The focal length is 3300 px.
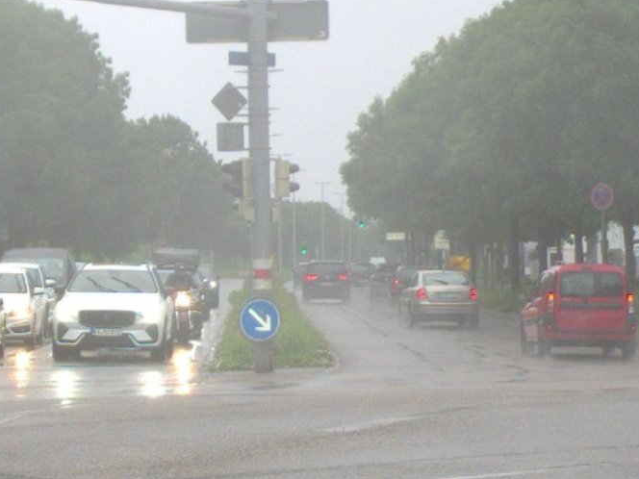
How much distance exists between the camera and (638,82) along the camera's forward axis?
2755 inches

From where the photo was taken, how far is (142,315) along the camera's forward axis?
181 feet

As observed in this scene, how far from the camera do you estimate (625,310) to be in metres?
55.8

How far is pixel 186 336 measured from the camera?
55384mm

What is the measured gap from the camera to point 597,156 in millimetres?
79469

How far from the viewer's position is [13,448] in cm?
2109

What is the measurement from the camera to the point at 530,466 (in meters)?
19.7
